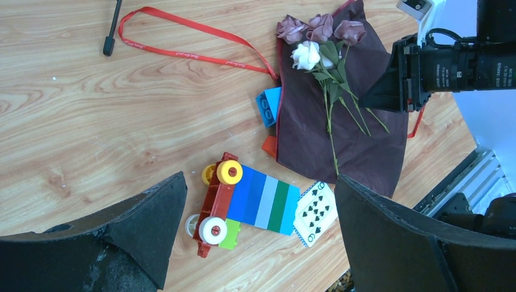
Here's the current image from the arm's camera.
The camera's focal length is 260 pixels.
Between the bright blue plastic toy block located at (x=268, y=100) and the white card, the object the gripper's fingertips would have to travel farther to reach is the white card.
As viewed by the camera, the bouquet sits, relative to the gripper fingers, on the right.
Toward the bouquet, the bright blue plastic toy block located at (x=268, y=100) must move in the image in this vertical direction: up.
